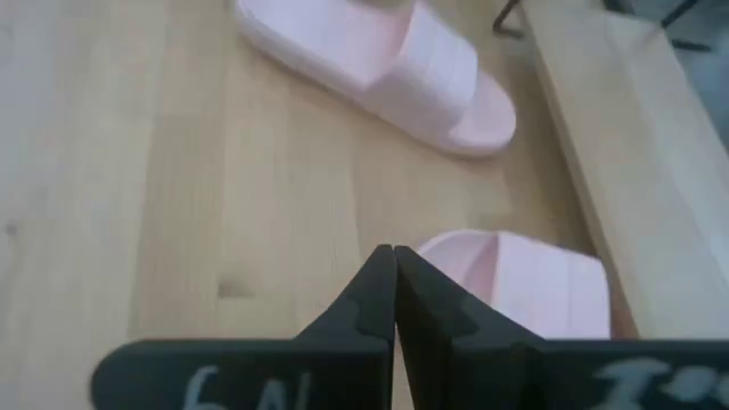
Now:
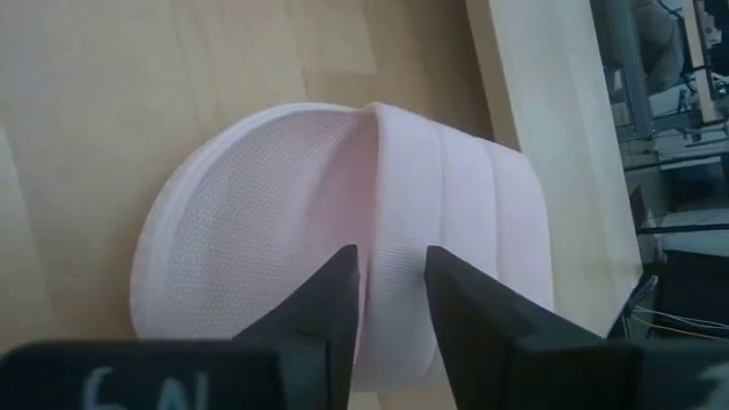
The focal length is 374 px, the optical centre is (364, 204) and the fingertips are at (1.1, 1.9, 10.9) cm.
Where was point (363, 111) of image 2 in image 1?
[492, 233]
